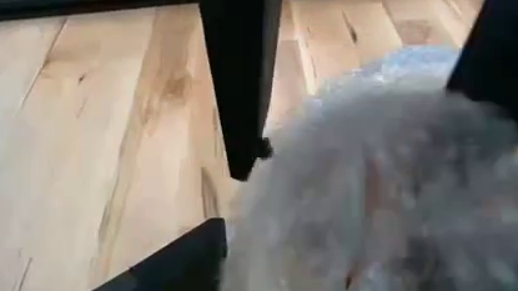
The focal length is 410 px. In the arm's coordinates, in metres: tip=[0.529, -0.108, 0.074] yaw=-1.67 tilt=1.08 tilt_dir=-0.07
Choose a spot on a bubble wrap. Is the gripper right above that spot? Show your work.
Bubble wrap: pixel (407, 189)
Spot straight below the gripper: (322, 237)
Error right in the image: about 0.017 m
Error up in the image: about -0.006 m (measured in the arm's xy plane; from this camera angle, the point appears above the landing spot)
Image right, in the arm's axes = (cos(yaw), sin(yaw)) = (cos(-1.67), sin(-1.67)) = (-0.099, -0.995)
Image up, in the arm's axes = (-sin(yaw), cos(yaw)) = (0.995, -0.099)
Move = error right * image right + error up * image up = 0.017 * (-0.099, -0.995) + (-0.006) * (0.995, -0.099) = (-0.008, -0.016) m
Goal = tip + move = (0.529, -0.108) + (-0.008, -0.016) = (0.521, -0.124) m
Length of the move = sqrt((-0.008)^2 + (-0.016)^2) = 0.018 m
Lined up (within 0.02 m)? 0.018 < 0.02, so yes
